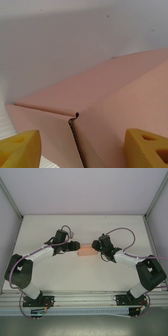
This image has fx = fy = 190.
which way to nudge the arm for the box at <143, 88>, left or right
right

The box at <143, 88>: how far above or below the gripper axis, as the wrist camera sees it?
0.7 cm up

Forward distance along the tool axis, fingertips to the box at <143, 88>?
~3.6 cm

